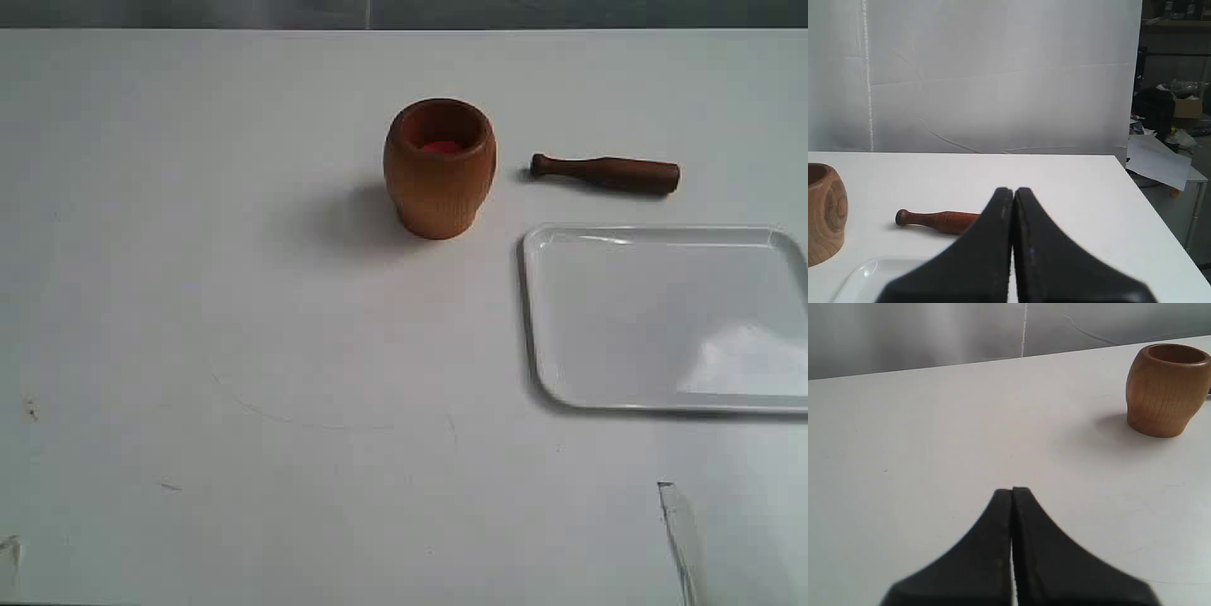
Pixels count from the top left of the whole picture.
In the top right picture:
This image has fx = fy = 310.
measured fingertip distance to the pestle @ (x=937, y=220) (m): 0.362
